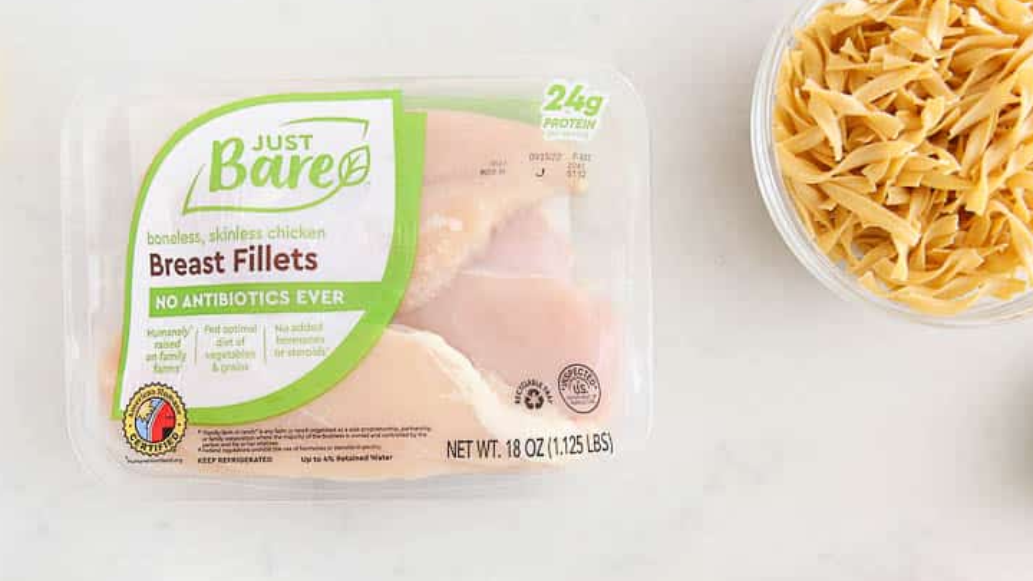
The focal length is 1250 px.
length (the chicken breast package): 21 centimetres
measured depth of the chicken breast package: 46 centimetres
